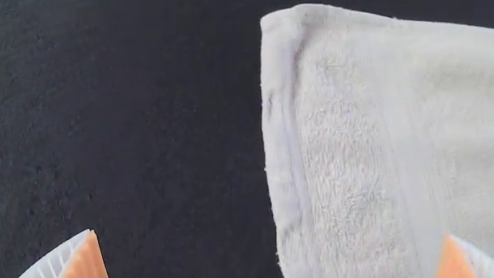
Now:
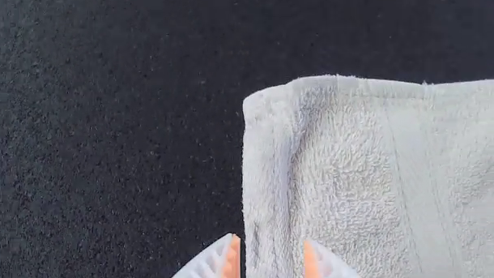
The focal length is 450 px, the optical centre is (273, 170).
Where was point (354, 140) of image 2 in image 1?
[339, 47]
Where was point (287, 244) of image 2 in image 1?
[292, 108]
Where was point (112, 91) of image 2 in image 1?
[171, 9]
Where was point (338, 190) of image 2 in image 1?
[327, 75]
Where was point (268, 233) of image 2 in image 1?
[278, 99]
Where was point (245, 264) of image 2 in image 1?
[262, 119]
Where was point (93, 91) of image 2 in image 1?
[157, 9]
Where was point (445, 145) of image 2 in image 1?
[411, 57]
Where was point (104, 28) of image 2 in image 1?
out of view
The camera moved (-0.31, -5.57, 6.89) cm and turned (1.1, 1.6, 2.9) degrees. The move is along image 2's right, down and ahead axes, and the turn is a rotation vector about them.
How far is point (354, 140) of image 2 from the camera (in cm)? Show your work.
In image 1: (339, 47)
Lens distortion: too large to triangulate
Depth: about 17.9 cm
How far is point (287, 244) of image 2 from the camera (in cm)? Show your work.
In image 1: (292, 108)
Lens distortion: small
Corrected for the turn = (292, 108) rotated by (-1.1, -1.6, -2.9) degrees = (276, 116)
Disparity in y = 116 - 244 = -128 px
Pixels from centre = 116 - 170 = -54 px
Depth = (focal length * move down - pixels from centre * move ahead) / disparity = (450 * (-5.57) - (-54) * 6.89) / (-128) = (-2506.5 - (-372.06)) / (-128) = -2134.44 / (-128) = 16.7 cm
